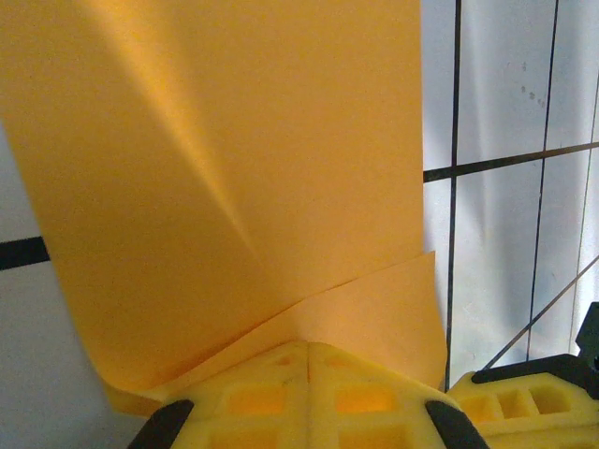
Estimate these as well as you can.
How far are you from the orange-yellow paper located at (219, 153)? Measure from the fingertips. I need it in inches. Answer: about 2.2 in
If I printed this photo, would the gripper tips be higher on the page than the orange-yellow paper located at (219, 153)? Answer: no
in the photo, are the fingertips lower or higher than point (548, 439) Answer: higher
